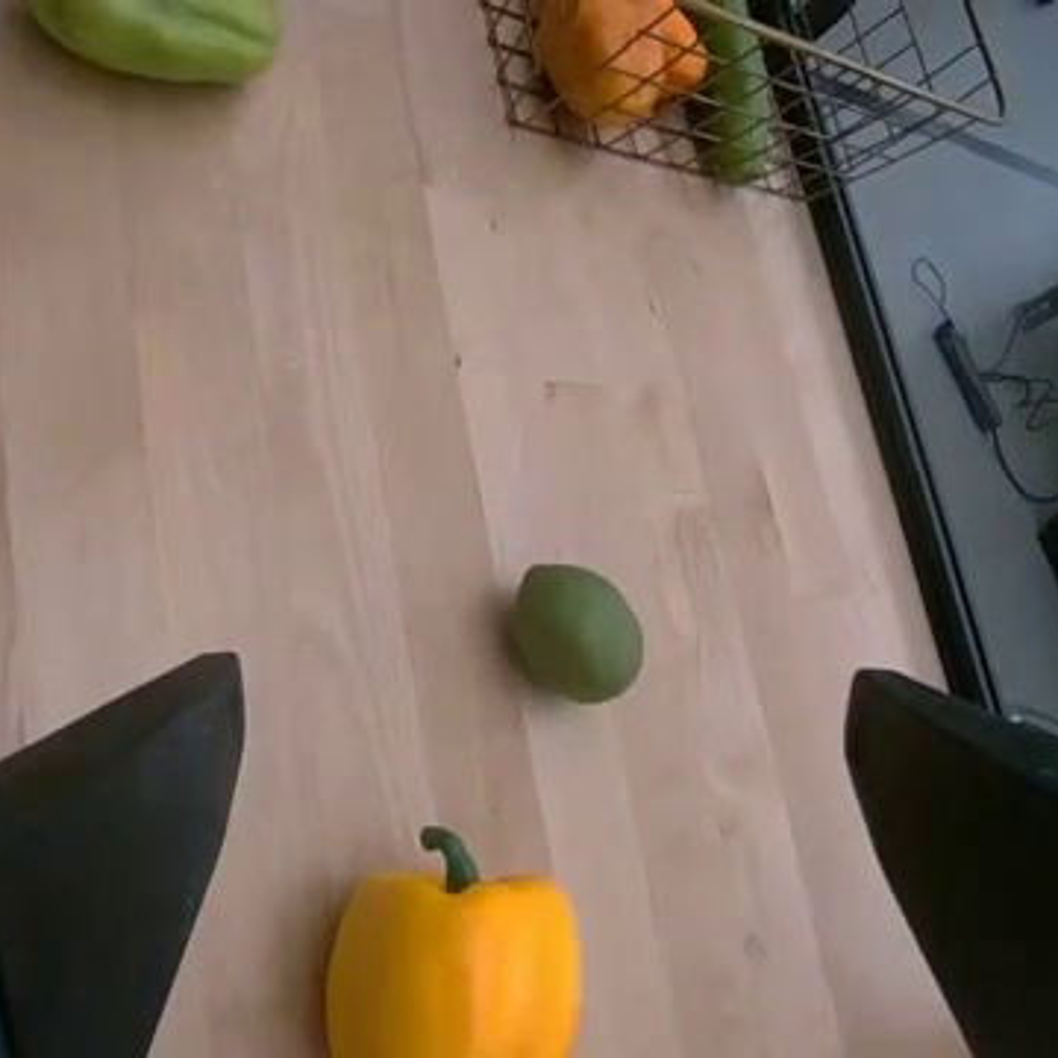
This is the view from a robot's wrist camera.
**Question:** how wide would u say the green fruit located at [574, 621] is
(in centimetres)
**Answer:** 5.1

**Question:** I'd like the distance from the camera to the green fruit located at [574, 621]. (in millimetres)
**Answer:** 372

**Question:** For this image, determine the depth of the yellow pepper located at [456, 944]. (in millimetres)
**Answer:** 277

